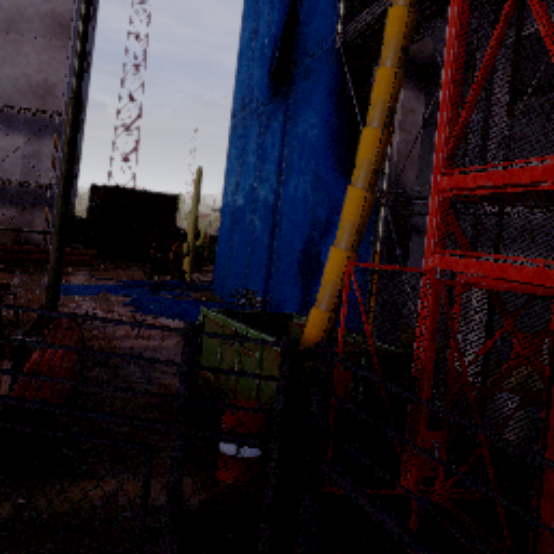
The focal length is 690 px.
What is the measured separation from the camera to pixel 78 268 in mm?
37721

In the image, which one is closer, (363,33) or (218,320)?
(218,320)

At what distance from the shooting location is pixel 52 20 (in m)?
36.8

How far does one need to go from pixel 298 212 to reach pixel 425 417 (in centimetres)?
1300

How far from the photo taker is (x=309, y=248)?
56.0ft

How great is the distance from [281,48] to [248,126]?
683 cm

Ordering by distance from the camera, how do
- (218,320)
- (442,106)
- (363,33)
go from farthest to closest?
(363,33)
(218,320)
(442,106)

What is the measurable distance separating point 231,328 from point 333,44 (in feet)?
28.9

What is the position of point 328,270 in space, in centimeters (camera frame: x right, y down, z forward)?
(79, -14, 1098)

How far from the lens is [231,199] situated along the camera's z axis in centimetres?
2935

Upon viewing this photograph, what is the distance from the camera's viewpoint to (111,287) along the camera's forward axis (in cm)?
2842

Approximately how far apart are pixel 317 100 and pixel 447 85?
32.2 feet

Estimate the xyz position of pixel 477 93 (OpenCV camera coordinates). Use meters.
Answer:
(2.18, -2.03, 7.52)

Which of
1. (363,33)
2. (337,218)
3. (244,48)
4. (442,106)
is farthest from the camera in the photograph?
(244,48)

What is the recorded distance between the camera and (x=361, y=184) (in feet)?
35.8

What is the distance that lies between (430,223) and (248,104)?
67.2 ft

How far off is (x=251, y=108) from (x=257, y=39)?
2826mm

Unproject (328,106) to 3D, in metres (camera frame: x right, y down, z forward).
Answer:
(1.16, -3.93, 15.55)

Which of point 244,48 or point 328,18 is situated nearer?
point 328,18

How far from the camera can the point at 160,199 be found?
49828mm

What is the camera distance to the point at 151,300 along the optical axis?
1009 inches

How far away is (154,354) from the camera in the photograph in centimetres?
1622

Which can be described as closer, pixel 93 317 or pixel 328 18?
pixel 93 317
